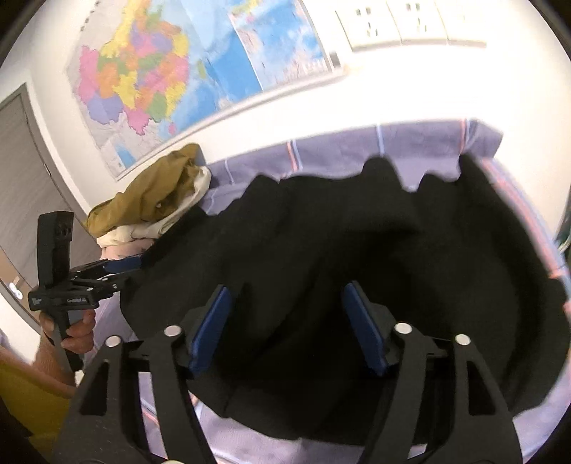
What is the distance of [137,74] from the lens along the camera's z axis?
344 millimetres

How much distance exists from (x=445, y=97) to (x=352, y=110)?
17.0cm

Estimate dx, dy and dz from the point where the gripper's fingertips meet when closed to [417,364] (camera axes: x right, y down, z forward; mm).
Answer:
(39, 4, -80)

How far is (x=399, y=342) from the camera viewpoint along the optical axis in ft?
0.205

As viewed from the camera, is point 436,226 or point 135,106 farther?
point 135,106

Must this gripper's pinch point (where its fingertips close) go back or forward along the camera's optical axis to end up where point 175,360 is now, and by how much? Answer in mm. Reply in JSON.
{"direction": "back", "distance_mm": 74}

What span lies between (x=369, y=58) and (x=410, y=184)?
0.209m

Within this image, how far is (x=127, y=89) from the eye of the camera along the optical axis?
0.379 metres

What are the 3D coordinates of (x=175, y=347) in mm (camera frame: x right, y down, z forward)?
(-38, 39, 62)

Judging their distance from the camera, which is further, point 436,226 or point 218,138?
point 218,138

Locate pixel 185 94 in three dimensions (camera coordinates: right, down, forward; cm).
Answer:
(-22.1, -30.3, 37.3)

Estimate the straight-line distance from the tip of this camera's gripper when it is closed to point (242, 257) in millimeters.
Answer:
55

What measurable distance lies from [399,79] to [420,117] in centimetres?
7.4

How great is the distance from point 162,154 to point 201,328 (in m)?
0.606

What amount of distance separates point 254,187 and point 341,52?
0.269 m

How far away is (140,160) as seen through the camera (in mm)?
564

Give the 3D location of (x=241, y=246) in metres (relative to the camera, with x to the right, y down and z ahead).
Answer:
(-0.036, 0.011, 0.173)

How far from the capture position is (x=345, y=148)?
35.6 cm

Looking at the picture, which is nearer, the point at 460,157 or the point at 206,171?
the point at 460,157

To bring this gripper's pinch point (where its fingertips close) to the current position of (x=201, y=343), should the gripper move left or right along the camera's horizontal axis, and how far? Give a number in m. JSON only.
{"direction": "left", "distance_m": 0.031}

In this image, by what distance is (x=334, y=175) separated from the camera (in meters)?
0.382

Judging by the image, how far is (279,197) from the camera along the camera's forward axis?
20.3 cm

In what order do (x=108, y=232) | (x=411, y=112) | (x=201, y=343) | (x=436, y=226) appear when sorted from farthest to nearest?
(x=108, y=232) → (x=411, y=112) → (x=436, y=226) → (x=201, y=343)

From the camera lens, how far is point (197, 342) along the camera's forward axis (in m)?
0.066

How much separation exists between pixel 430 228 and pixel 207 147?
1.572 ft

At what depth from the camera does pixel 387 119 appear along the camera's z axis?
0.304 meters

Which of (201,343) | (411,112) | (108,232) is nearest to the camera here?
(201,343)
